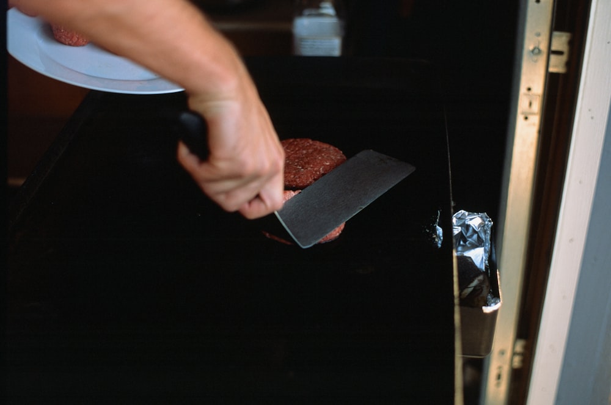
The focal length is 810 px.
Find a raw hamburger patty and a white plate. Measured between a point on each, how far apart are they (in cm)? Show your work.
Raw hamburger patty: pixel (322, 240), depth ≈ 98.9 cm
White plate: pixel (77, 60), depth ≈ 114.5 cm
Difference across the image ≈ 42.3 cm
Depth difference = 114.5 − 98.9 = 15.6 cm
Total distance = √(difference across the image² + depth difference²) = √(42.3² + 15.6²) = 45.1 cm
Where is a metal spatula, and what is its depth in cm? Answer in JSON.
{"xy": [324, 190], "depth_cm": 102.0}
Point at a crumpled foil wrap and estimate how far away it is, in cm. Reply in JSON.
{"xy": [475, 251], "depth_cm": 104.2}
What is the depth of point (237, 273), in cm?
95.6
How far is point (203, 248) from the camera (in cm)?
98.6
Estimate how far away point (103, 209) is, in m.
1.04
